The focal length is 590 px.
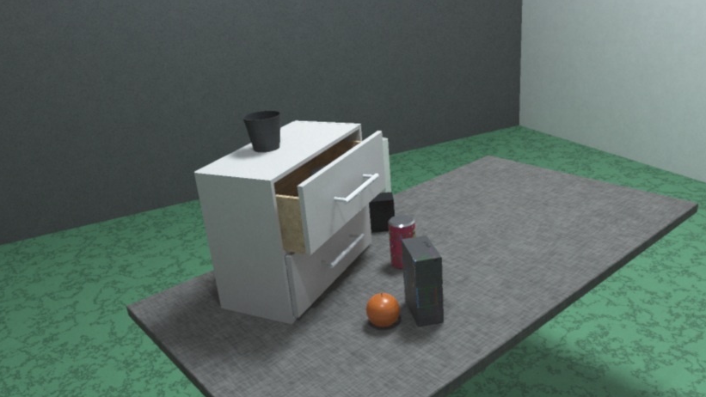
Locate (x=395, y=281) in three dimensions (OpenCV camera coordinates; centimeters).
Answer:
(10.2, 20.0, 141.4)

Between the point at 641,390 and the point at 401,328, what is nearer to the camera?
the point at 401,328

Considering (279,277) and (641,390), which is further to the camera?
(641,390)

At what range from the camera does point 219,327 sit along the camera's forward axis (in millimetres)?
1293

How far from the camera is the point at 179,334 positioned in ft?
4.204

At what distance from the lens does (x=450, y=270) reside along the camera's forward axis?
144.2 cm

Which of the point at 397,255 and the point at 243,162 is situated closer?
the point at 243,162

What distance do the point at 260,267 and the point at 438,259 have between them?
38.2 cm

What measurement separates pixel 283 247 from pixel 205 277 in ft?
1.242

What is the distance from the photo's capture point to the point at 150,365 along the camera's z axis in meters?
2.356

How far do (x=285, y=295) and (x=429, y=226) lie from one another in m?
0.574

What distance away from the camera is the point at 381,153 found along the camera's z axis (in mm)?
1465

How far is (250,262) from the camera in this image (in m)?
1.267

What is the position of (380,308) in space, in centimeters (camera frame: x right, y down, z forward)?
(5.7, 22.7, 121.2)

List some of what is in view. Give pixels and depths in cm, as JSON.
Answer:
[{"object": "box", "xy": [423, 280], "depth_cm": 119.4}, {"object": "block", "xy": [381, 211], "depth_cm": 165.1}, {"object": "cup", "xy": [264, 130], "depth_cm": 130.5}, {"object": "can", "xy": [399, 232], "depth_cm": 142.5}]

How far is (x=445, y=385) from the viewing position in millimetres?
1064

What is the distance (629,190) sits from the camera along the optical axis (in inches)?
70.77

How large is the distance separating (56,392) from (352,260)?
149.1 cm
